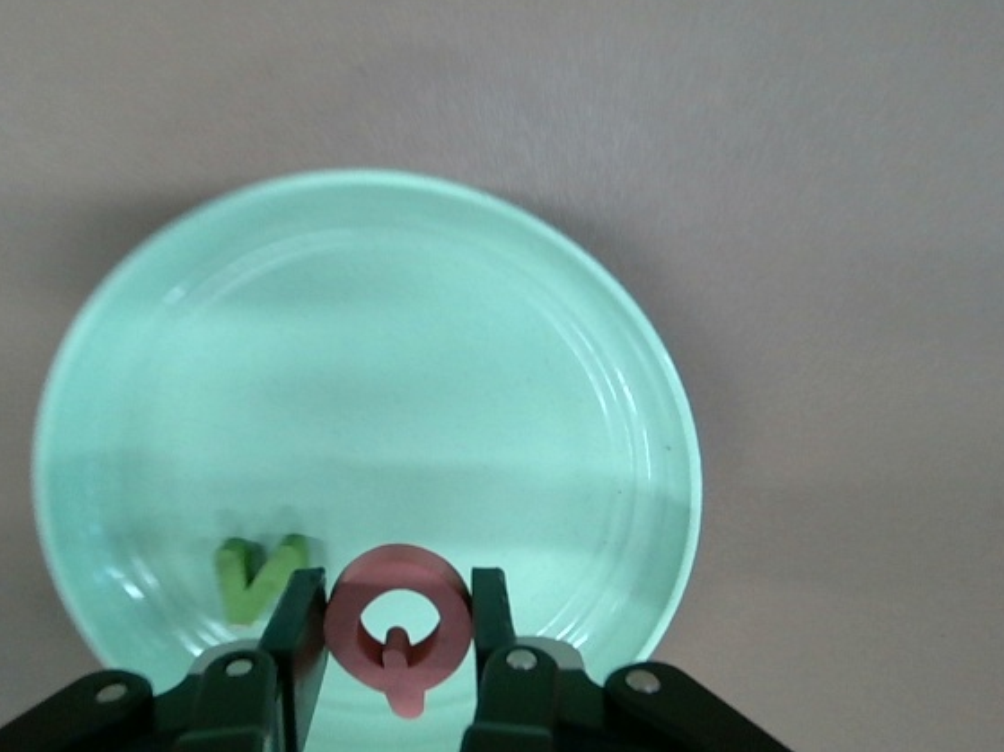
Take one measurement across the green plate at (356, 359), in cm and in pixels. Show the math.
Real size ~ 19.0 cm
Opposite edges: (37, 435), (690, 419)
Apparent size = sqrt((690 - 37)**2 + (435 - 419)**2) = 653 px
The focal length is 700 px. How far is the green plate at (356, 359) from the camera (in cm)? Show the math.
Depth = focal length * real size / apparent size = 700 * 19.0 / 653 = 20.4 cm
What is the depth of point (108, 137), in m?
0.208
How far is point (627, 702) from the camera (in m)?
0.104
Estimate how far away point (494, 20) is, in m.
0.199
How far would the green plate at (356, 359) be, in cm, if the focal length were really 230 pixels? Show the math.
Depth = focal length * real size / apparent size = 230 * 19.0 / 653 = 6.7 cm
